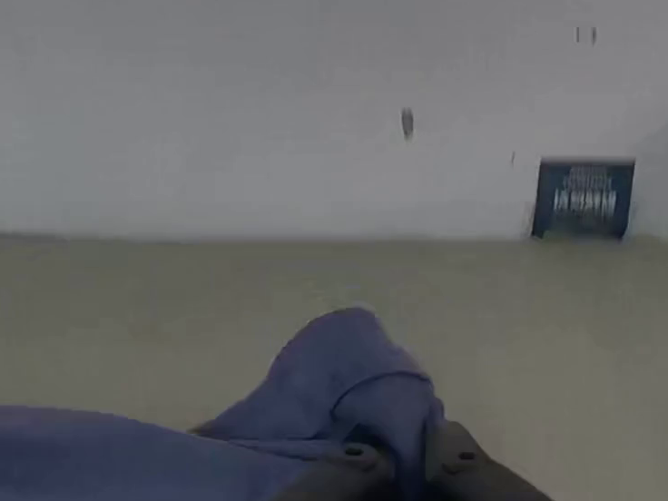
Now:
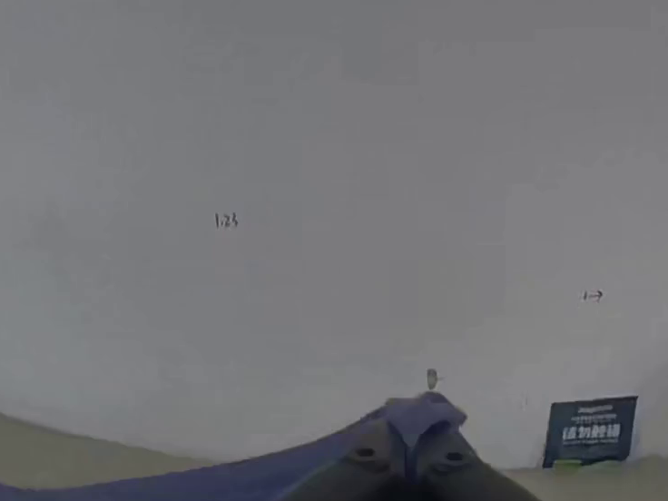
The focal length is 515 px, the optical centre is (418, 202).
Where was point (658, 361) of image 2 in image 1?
[656, 123]
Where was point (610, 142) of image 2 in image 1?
out of view
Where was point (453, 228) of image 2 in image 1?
out of view
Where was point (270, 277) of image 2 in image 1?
[224, 0]
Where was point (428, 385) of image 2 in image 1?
[399, 129]
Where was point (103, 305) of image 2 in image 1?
[44, 61]
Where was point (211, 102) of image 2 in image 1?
out of view
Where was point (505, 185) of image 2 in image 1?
out of view
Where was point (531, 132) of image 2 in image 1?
out of view
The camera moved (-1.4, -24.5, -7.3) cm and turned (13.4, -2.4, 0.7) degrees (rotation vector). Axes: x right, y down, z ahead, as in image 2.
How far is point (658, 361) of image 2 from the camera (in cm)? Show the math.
Same point in image 1: (656, 123)
Lens distortion: too large to triangulate
Depth ~ 86.7 cm
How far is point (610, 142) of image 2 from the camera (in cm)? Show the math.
Same point in image 1: out of view, so can't triangulate
Depth ~ 77.5 cm
